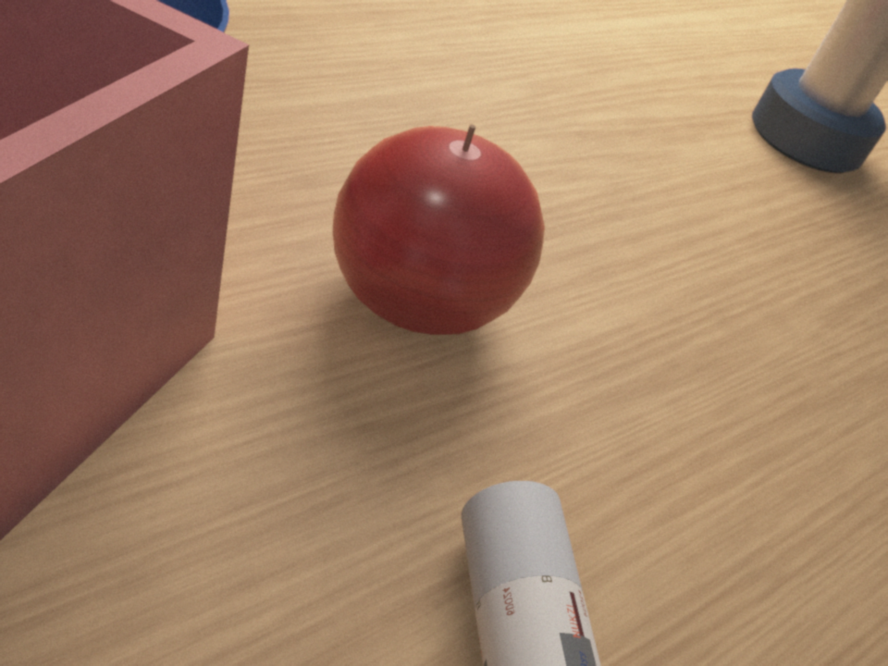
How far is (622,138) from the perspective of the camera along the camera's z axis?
533 mm

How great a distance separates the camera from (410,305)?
32.1 cm

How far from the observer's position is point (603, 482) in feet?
1.078

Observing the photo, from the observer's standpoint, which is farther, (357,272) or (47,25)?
(357,272)

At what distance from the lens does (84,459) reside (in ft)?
0.908

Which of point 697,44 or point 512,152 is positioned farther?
point 697,44

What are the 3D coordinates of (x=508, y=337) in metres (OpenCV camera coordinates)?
(0.028, 0.002, 0.373)

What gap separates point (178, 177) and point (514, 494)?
13.8 cm

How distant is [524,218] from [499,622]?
146 millimetres

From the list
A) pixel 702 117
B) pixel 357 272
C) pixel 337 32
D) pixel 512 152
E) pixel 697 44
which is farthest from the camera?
pixel 697 44

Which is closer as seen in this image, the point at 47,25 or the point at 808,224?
the point at 47,25

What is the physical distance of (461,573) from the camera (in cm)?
28.4

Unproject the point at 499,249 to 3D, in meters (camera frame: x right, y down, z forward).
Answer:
(0.020, -0.030, 0.315)

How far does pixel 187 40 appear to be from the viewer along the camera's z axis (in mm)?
244

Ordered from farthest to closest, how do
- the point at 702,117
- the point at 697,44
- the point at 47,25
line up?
the point at 697,44 → the point at 702,117 → the point at 47,25

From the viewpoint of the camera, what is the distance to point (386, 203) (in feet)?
1.020

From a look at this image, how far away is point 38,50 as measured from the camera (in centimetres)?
26.8

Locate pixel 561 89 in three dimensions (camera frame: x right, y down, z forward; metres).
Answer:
(0.076, -0.157, 0.560)

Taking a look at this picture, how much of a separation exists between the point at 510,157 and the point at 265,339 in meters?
0.118

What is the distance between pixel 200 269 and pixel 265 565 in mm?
99

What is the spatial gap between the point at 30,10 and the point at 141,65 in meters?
0.040

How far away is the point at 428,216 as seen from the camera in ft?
1.007

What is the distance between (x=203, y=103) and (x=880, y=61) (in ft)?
1.498
